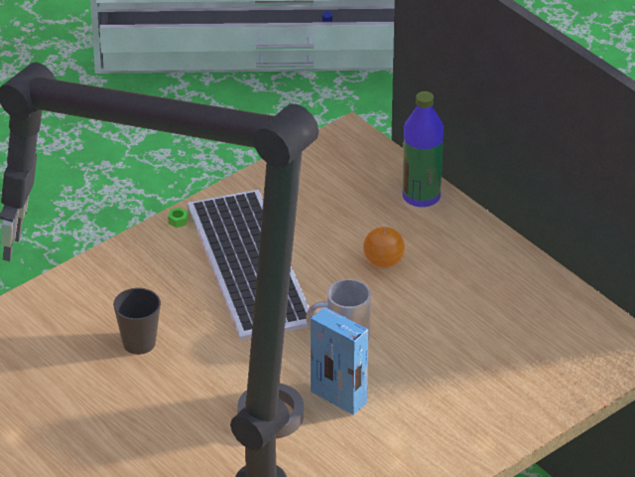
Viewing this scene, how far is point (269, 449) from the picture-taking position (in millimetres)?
4212

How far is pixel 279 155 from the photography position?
377.0cm

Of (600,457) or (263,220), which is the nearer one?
(263,220)

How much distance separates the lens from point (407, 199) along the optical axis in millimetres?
4833

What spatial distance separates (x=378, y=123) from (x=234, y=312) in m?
1.53

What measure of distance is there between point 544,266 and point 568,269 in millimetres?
41

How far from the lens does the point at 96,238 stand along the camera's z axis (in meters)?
5.76

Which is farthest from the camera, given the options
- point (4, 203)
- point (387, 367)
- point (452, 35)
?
point (452, 35)

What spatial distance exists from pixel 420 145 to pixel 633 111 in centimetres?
39.7

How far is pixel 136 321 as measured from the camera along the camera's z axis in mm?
4480

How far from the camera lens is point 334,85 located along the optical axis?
6.16m

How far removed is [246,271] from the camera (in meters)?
4.67

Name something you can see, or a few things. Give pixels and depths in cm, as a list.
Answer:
- keyboard (237, 256): 470.7 cm
- bottle (423, 154): 475.1 cm

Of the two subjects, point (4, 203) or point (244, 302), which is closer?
point (4, 203)

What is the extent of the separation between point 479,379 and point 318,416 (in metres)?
0.28

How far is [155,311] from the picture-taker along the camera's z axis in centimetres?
449.1

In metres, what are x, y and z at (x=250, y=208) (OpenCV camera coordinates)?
(-0.117, -0.053, 4.805)

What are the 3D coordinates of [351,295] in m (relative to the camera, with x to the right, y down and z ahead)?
(0.057, 0.095, 4.563)
